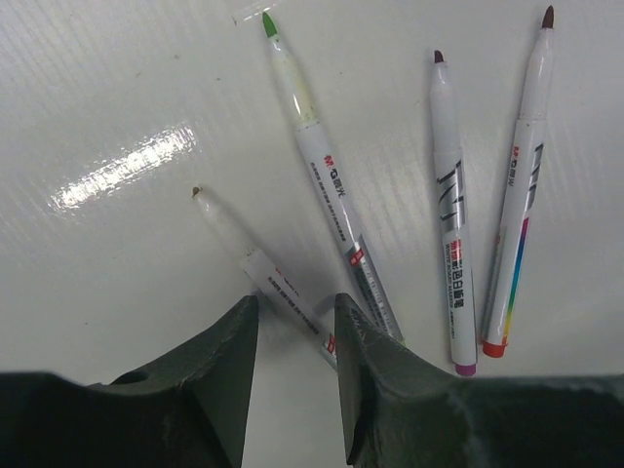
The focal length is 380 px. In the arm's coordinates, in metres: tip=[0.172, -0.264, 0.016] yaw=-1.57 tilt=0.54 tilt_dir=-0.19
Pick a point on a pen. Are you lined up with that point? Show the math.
Pen: pixel (527, 148)
Spot straight below the gripper: (295, 299)
Offset right in the picture ~ 0.084 m
Offset up in the picture ~ 0.059 m
Picture right, in the arm's axes = (cos(yaw), sin(yaw)) = (cos(-1.57), sin(-1.57)) = (0.001, -1.000)
Picture up, in the arm's axes = (-sin(yaw), cos(yaw)) = (1.000, 0.001)
Move = offset right * picture right + offset up * picture up = 0.084 * (0.001, -1.000) + 0.059 * (1.000, 0.001) = (0.059, -0.084) m
Goal = tip + move = (0.172, -0.264) + (0.059, -0.084) = (0.231, -0.348) m
Distance to move = sqrt(0.059**2 + (-0.084)**2) = 0.103 m
Lined up (within 0.02 m)? 0.103 >= 0.02, so no
